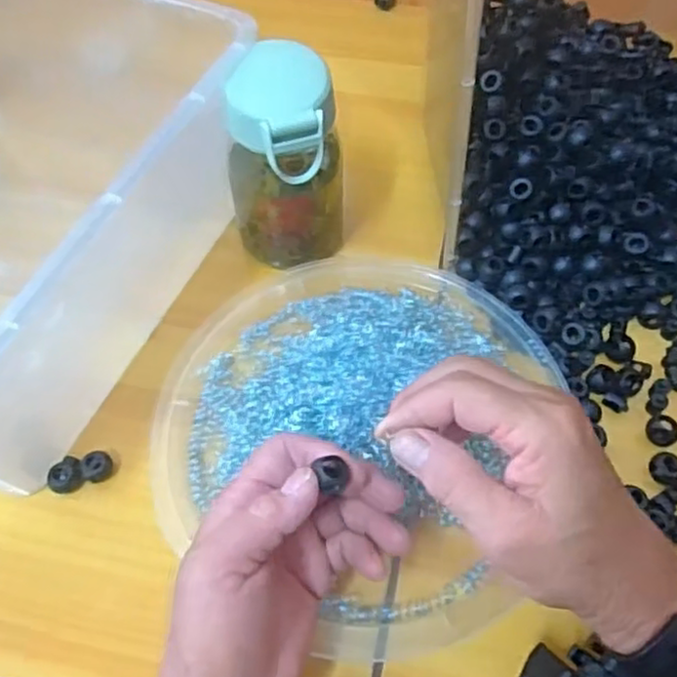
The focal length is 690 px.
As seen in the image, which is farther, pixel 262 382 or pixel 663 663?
pixel 262 382

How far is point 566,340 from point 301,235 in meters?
0.180

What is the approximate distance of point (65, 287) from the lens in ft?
1.054

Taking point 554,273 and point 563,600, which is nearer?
point 563,600

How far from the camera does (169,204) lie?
0.396 metres

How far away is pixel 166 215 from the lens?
15.66 inches

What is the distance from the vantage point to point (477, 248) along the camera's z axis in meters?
0.453

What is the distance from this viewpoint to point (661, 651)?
0.902 ft

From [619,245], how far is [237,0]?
1.485ft

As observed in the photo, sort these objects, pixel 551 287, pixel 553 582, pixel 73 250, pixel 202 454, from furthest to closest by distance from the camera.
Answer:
1. pixel 551 287
2. pixel 202 454
3. pixel 73 250
4. pixel 553 582

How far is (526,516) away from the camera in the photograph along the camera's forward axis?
0.269 meters

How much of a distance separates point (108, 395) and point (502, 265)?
26.2 cm

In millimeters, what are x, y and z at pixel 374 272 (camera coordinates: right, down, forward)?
(24, -44, 461)

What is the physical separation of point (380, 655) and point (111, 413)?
8.15 inches

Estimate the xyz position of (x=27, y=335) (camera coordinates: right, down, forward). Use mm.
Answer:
(-139, -2, 305)

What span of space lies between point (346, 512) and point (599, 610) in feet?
0.379

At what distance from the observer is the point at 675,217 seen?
47.1 cm

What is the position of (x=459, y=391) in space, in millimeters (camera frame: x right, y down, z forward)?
(50, 22, 286)

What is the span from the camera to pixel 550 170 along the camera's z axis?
0.447 metres

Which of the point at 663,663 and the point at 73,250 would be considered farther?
the point at 73,250

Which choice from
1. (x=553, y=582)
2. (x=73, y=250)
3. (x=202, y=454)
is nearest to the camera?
(x=553, y=582)

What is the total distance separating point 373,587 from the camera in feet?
1.207

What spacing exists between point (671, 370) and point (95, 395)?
0.351m
